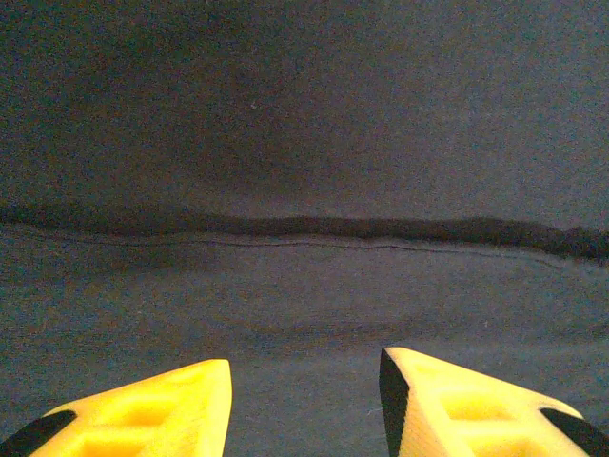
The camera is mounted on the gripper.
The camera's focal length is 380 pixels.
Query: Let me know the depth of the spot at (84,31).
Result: It's about 9.4 cm away.
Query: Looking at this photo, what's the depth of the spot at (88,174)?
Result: I'd say 10.6 cm.
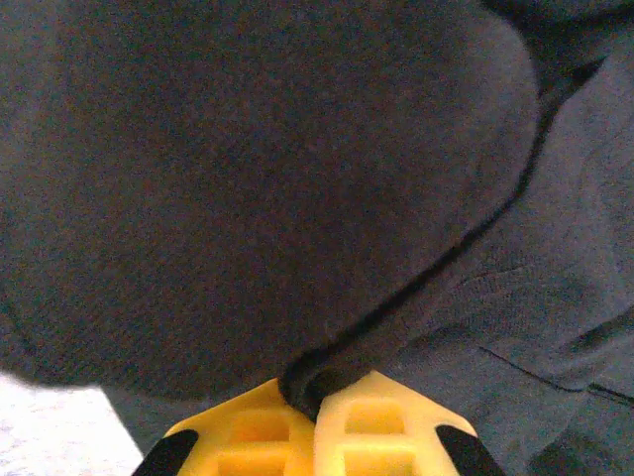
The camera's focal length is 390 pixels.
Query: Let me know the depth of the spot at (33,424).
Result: It's about 14.7 cm away.
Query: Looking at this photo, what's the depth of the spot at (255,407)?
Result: I'd say 7.2 cm.
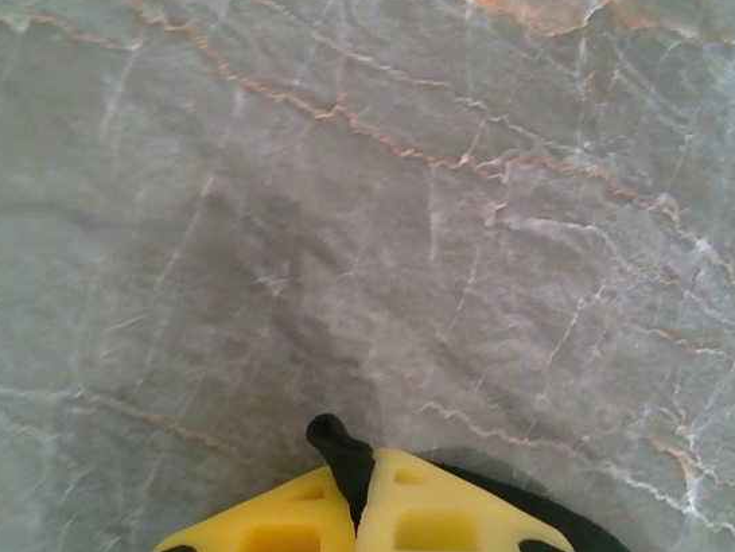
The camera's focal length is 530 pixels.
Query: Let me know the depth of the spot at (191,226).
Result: It's about 8.8 cm away.
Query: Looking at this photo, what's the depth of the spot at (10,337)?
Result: I'd say 8.1 cm.
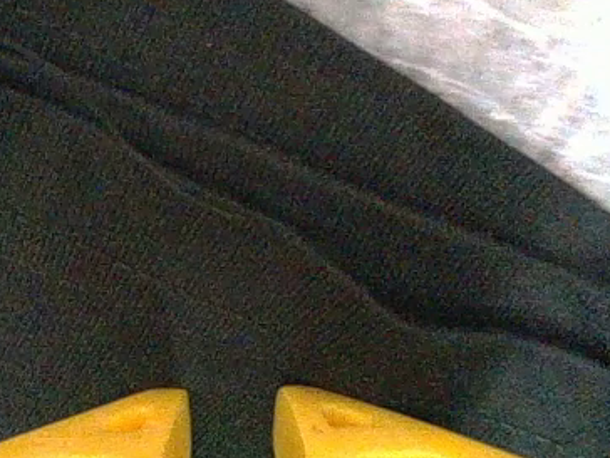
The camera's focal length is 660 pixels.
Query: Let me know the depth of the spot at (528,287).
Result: It's about 8.4 cm away.
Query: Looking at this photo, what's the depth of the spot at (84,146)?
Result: I'd say 7.6 cm.
